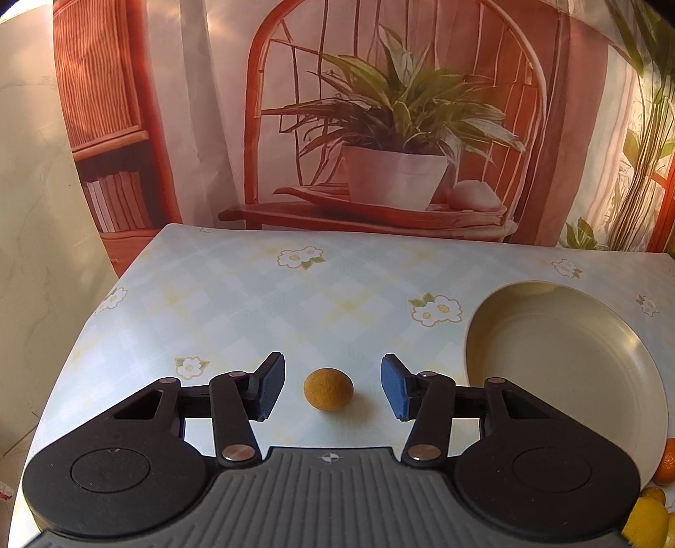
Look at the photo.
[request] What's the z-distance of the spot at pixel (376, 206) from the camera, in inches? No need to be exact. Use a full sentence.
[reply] The distance from the camera to the spot at pixel (376, 206) is 17 inches.
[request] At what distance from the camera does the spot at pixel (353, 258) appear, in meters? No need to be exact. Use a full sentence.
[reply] The depth of the spot at pixel (353, 258) is 0.31 meters.
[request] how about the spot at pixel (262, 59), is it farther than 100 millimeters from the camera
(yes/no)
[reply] Yes
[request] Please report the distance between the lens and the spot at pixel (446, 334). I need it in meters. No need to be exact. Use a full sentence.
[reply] Along the camera's viewing axis, the spot at pixel (446, 334) is 0.24 meters out.
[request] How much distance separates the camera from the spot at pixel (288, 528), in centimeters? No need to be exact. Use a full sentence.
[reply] The range from the camera to the spot at pixel (288, 528) is 4 centimeters.
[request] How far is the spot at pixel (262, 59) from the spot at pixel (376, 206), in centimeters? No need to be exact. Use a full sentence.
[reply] A string stretched from the spot at pixel (262, 59) to the spot at pixel (376, 206) would measure 25 centimeters.
